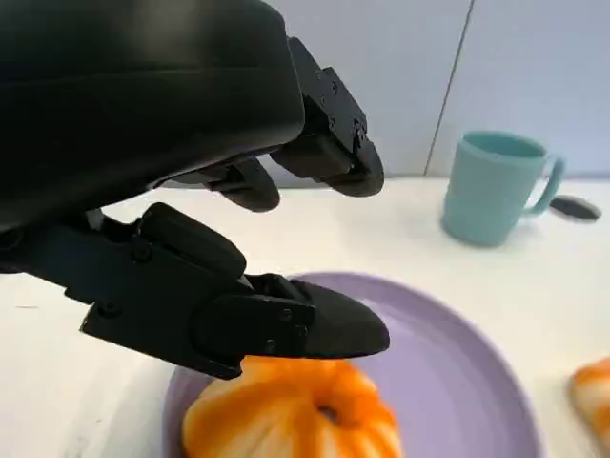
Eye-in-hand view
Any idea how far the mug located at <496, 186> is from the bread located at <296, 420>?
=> Approx. 25.2 centimetres
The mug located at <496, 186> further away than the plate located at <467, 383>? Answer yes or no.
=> Yes
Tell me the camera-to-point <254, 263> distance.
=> Approx. 32.8 centimetres
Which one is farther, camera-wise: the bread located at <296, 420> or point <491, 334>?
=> Point <491, 334>
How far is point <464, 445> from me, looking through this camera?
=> Approx. 20.2 centimetres
